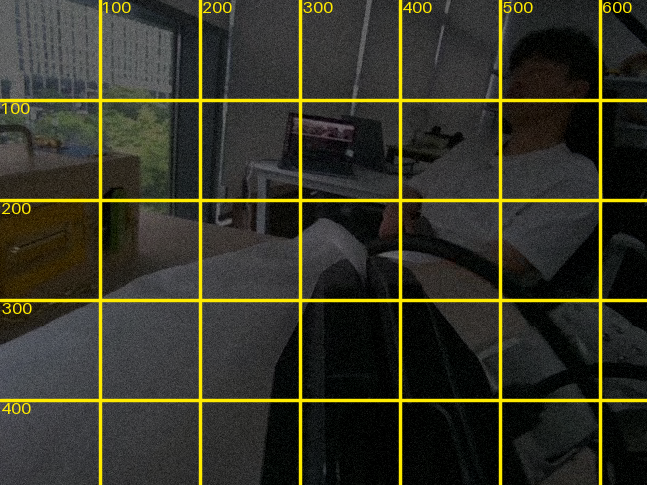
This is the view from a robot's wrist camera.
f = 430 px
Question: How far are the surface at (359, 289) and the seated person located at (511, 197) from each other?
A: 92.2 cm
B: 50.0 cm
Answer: A

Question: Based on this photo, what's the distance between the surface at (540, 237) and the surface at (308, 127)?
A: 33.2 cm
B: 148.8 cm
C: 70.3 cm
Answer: C

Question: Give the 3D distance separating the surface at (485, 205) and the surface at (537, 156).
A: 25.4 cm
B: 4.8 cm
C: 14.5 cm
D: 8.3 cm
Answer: C

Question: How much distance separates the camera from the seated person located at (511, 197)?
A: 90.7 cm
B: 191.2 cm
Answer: A

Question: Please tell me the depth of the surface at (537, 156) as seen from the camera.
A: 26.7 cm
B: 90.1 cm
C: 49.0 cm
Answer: B

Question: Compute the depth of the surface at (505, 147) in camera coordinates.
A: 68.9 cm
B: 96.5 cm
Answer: B

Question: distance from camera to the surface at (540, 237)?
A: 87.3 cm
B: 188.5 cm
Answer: A

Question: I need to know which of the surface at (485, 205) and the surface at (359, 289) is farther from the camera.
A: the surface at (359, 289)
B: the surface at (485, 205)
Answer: B

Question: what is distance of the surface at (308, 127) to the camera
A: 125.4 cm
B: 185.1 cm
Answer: A

